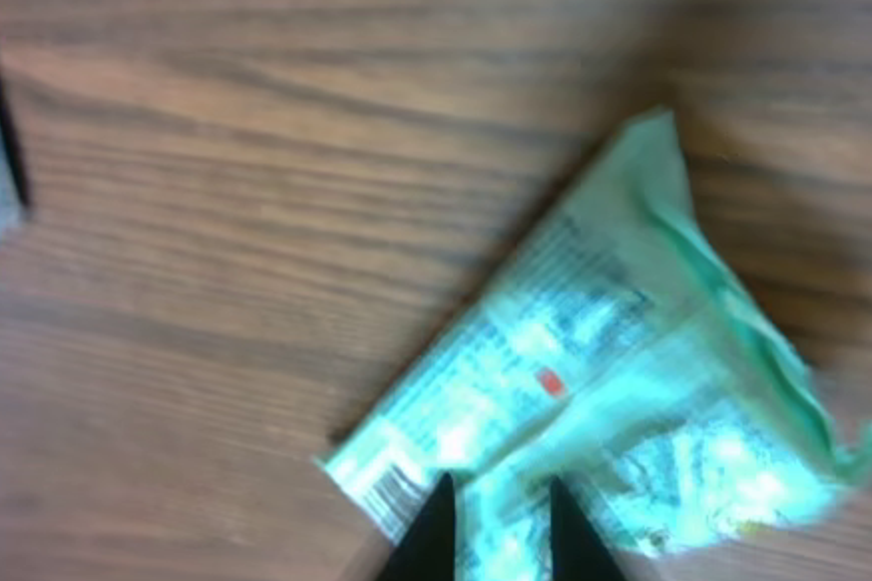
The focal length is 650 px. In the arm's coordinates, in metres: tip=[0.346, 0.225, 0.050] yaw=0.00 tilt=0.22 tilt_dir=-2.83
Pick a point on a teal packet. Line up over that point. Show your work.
Teal packet: pixel (617, 376)
Spot straight below the gripper: (548, 363)
Gap right in the picture ≈ 0.013 m
Gap up in the picture ≈ 0.001 m
Picture right, in the arm's axes = (cos(yaw), sin(yaw)) = (cos(0.00), sin(0.00)) = (1.000, 0.000)
Picture up, in the arm's axes = (-sin(yaw), cos(yaw)) = (0.000, 1.000)
Move = gap right × picture right + gap up × picture up = 0.013 × (1.000, 0.000) + 0.001 × (0.000, 1.000) = (0.013, 0.001) m
Goal = tip + move = (0.346, 0.225) + (0.013, 0.001) = (0.359, 0.226) m
Distance to move = √(0.013² + 0.001²) = 0.013 m
Lined up before moving (within 0.02 m)? 0.013 < 0.02, so yes
